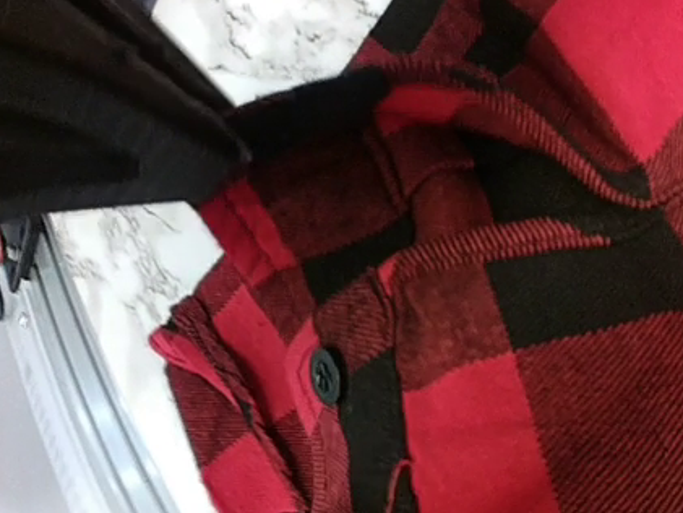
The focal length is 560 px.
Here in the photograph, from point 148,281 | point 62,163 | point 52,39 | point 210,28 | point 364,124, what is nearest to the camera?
point 52,39

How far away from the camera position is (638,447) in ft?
0.229

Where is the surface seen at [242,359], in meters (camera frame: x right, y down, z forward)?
(-0.030, 0.031, 0.165)

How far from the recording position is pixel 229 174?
0.090 m

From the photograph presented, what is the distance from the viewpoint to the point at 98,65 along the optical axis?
6.3cm

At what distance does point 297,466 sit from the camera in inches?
5.72

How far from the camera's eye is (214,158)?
85mm

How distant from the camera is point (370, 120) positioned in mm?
111

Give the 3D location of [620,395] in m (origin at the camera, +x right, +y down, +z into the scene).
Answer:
(0.042, 0.021, 0.075)

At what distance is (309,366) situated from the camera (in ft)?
0.384

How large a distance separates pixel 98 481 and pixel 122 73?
0.888 feet

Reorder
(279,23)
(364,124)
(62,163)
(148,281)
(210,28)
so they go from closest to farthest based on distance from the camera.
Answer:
(62,163), (364,124), (279,23), (210,28), (148,281)

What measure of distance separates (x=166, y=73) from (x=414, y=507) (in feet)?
0.258

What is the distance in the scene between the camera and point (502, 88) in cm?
10.1

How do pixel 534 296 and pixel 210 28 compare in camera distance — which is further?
pixel 210 28

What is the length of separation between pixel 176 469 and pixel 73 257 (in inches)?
5.55

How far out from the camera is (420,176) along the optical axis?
11.1 cm

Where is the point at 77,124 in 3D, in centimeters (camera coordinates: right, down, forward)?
(-3.5, -1.7, 6.7)

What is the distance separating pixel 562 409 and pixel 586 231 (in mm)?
33

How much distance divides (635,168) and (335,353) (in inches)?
2.62

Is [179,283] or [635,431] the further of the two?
[179,283]

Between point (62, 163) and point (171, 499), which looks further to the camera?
point (171, 499)
